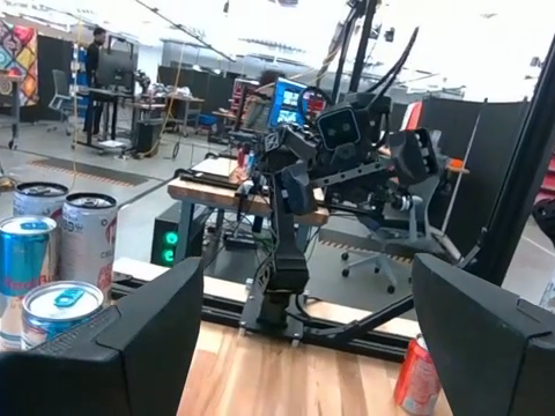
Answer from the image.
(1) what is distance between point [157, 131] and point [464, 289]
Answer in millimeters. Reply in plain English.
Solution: The segment joining point [157, 131] and point [464, 289] has a length of 5595 mm.
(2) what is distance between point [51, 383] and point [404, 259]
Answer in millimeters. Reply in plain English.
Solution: The segment joining point [51, 383] and point [404, 259] has a length of 3521 mm.
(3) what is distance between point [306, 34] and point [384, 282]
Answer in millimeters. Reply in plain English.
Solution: The segment joining point [306, 34] and point [384, 282] has a length of 3570 mm.
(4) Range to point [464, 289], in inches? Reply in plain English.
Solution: Along the camera's viewing axis, point [464, 289] is 3.3 in out.
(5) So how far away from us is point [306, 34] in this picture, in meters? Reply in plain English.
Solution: From where the picture was taken, point [306, 34] is about 4.982 m away.
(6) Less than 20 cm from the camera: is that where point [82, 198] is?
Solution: nope
